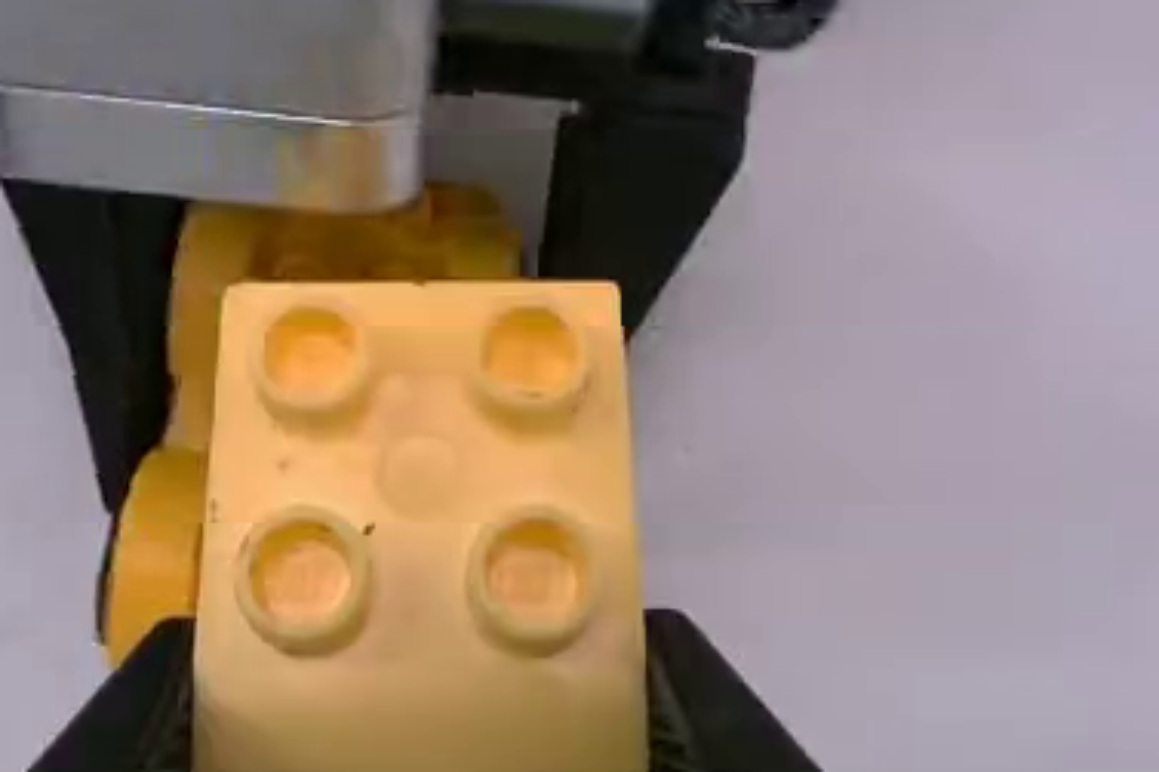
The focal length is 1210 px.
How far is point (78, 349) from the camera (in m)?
0.181
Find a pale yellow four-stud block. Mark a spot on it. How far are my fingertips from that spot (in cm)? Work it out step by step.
Where the fingertips would meet: at (436, 684), depth ≈ 9.5 cm
Pale yellow four-stud block: at (416, 718), depth ≈ 8.4 cm
Forward = object depth - fingertip depth = 8.4 - 9.5 = -1.1 cm
Right of the fingertips ≈ -0.1 cm
Down from the fingertips ≈ -0.2 cm
Total distance = √(forward² + right² + down²) = √((-1.1)² + (-0.1)² + (-0.2)²) = 1.1 cm
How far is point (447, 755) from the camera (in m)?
0.083
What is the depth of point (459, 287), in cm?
9.7
